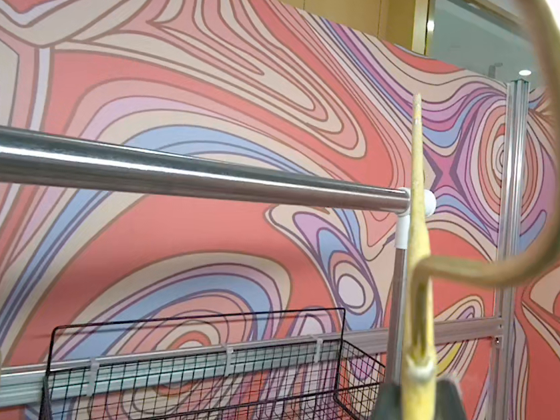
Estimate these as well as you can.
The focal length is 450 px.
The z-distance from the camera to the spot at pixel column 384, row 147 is 79.5 cm.
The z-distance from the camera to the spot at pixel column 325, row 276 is 76.0 cm.
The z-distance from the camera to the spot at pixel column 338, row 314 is 77.1 cm.
